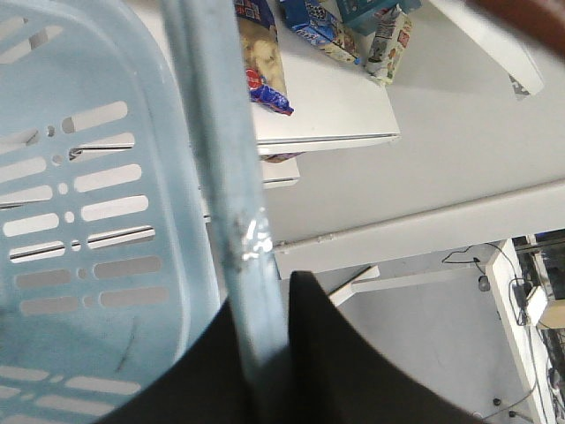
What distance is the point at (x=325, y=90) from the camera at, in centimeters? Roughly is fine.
Approximately 81 cm.
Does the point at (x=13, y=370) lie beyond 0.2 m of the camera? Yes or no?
yes
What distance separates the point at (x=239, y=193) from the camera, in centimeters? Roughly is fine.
8 cm or so.
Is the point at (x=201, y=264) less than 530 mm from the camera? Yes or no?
yes
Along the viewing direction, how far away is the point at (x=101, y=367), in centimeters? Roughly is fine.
It's roughly 25 cm from the lens.
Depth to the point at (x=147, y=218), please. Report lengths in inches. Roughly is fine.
I'd estimate 9 in.
